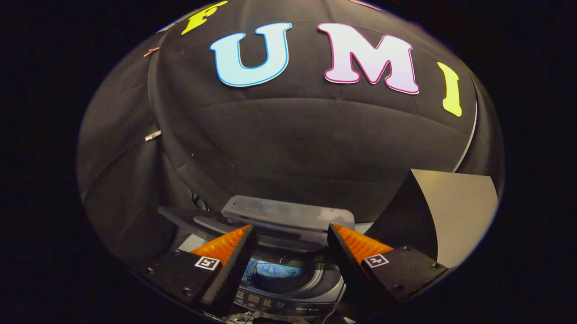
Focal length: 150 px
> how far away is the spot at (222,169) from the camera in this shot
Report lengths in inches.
28.7 in
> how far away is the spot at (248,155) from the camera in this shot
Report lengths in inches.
25.0 in
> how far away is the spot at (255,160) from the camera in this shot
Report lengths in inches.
25.6 in
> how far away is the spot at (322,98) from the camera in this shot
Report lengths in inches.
16.8 in
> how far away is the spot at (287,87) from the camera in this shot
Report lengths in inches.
16.6 in
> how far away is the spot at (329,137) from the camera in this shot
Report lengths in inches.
20.2 in
